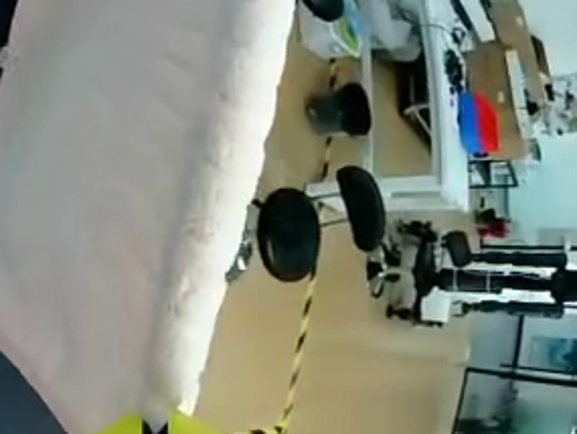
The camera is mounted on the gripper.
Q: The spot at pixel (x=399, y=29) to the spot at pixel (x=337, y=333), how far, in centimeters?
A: 194.9 centimeters
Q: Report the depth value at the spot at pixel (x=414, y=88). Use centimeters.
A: 297.1 centimeters
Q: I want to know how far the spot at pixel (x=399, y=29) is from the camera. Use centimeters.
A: 260.8 centimeters
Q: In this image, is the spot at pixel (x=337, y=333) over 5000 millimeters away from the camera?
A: no
